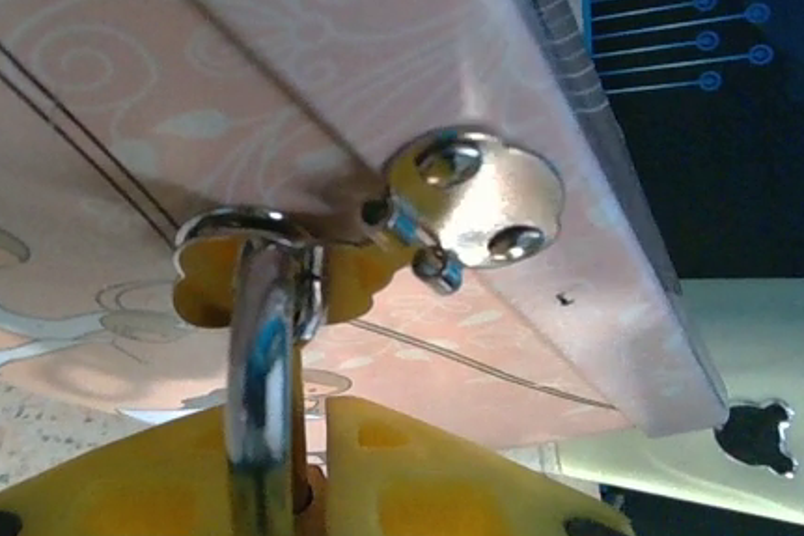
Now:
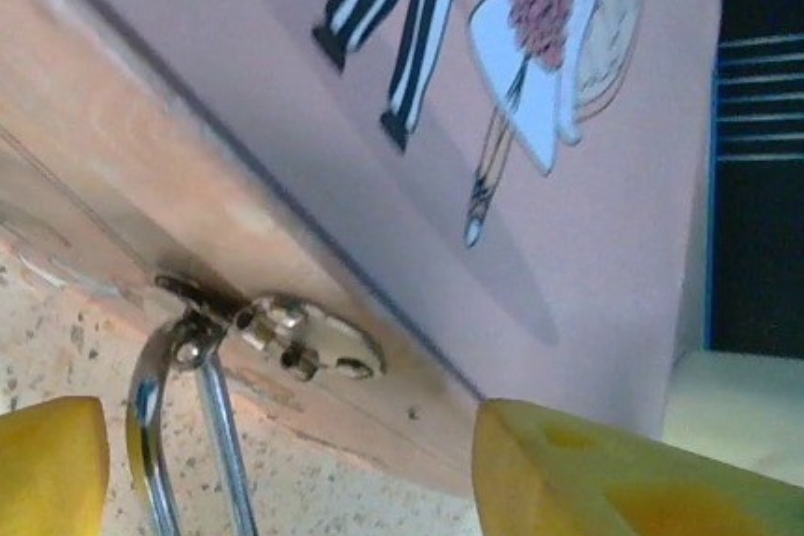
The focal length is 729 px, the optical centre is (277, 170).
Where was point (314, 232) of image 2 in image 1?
moved
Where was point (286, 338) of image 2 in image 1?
moved
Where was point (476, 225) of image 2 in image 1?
moved
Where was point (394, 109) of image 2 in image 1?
moved
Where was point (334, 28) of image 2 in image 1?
moved
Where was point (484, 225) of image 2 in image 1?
moved
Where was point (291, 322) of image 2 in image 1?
moved
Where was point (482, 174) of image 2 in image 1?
moved
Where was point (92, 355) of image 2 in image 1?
out of view
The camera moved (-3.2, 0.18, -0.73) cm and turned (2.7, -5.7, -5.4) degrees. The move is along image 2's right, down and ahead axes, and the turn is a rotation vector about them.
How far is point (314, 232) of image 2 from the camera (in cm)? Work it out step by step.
Match in image 1: it moved, so can't triangulate
Depth by eye ≈ 7.5 cm
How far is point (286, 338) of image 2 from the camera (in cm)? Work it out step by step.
Match in image 1: it moved, so can't triangulate
Depth by eye ≈ 9.2 cm
